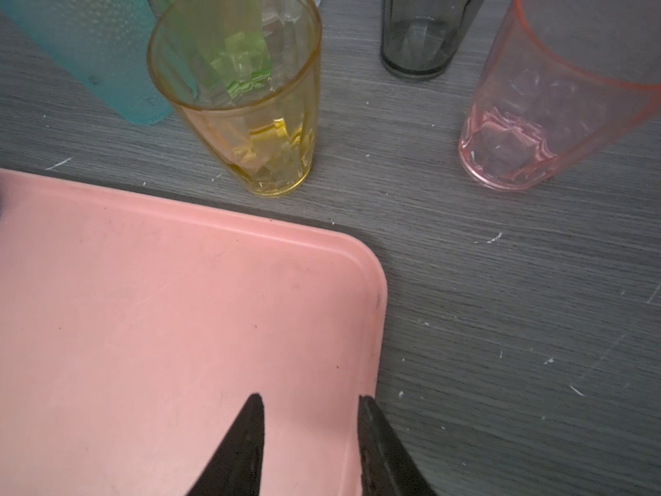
Say how far the tool tip is from the salmon-pink tray at x=129, y=308. (in m) My estimate: 0.154 meters.
how far left or right do the fingers have to go to be in line with the frosted teal tumbler at x=93, y=35
(in m) It's 0.128 meters left.
how far ahead along the gripper direction is the frosted teal tumbler at x=93, y=35
(in m) Close to 0.140 meters.
